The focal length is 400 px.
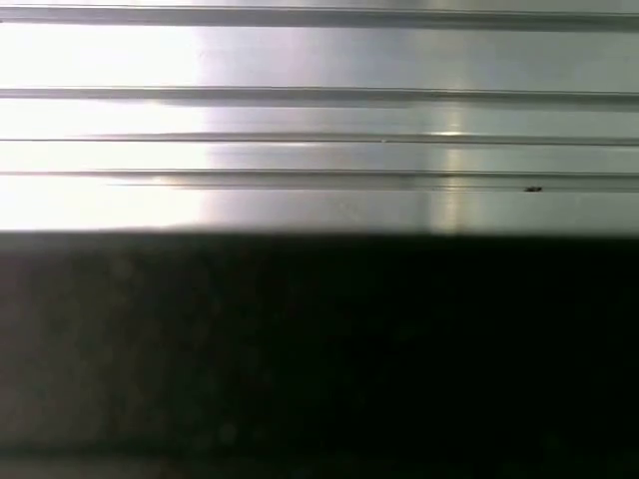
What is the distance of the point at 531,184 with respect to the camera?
199 millimetres

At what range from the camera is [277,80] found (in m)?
0.193

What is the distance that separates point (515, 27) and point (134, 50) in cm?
18.8

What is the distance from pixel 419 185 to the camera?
198mm

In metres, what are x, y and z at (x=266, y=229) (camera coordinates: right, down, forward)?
(-0.024, -0.007, 0.186)

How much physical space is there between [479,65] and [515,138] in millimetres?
40

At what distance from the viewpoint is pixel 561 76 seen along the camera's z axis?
0.196 meters

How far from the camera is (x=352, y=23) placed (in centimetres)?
19.2

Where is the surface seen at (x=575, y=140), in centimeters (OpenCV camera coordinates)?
(13.0, -5.2, 19.8)

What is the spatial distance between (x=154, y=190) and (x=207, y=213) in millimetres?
29

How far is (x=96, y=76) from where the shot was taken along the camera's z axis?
0.191m

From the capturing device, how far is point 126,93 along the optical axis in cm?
19.2

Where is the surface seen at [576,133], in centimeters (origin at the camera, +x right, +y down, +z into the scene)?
(13.1, -5.6, 19.8)

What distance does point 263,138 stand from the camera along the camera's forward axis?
0.643 feet

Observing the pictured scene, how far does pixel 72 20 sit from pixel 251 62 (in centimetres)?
8.9

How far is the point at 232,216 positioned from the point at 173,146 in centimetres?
4.7

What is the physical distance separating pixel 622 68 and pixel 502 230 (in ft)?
0.345

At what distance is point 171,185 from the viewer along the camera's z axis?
196 millimetres
